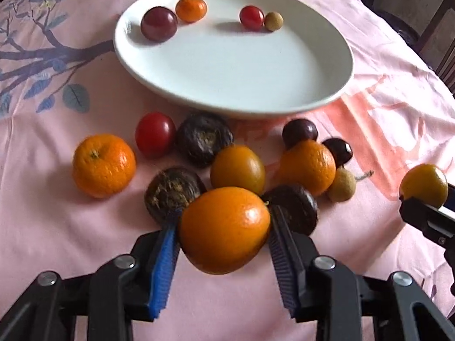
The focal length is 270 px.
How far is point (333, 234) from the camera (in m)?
0.18
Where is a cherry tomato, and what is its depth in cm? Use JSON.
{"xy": [154, 136], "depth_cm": 18.4}
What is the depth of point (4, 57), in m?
0.26
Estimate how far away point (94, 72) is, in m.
0.24
